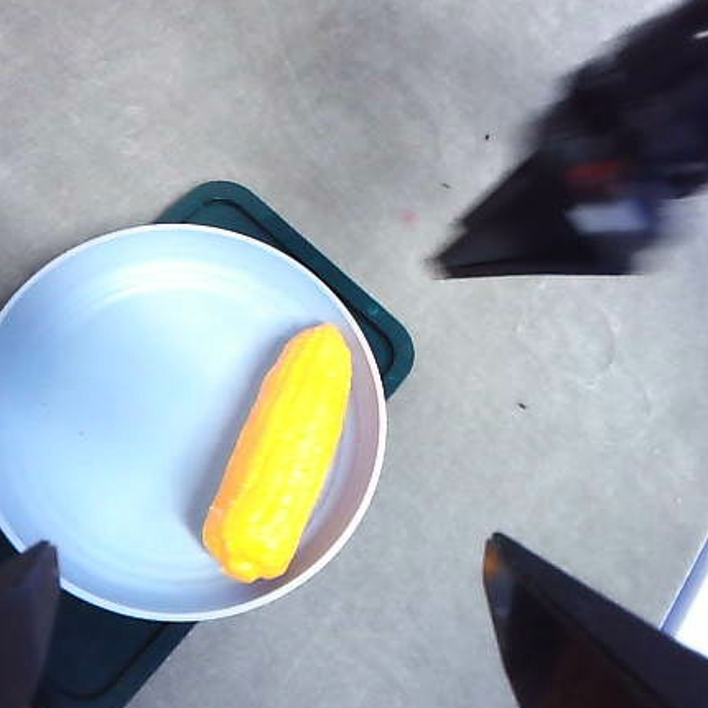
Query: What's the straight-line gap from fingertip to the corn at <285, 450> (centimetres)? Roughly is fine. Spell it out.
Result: twenty-two centimetres
